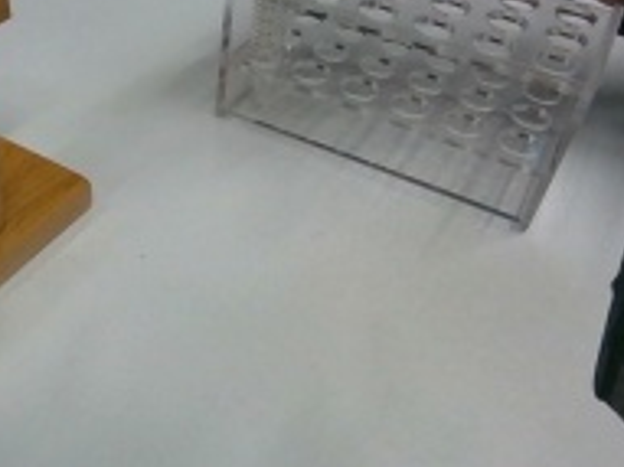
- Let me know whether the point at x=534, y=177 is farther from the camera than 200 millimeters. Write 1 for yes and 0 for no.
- 1
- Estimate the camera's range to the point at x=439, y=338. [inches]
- Close to 10.7 inches.
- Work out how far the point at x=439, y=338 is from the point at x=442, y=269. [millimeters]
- Straight line: 36 millimeters.
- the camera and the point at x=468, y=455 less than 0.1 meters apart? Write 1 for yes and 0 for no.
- 0
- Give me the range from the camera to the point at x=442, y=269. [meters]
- Estimated at 0.298 meters.
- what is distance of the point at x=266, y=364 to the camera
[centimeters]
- It's roughly 24.8 centimeters from the lens.
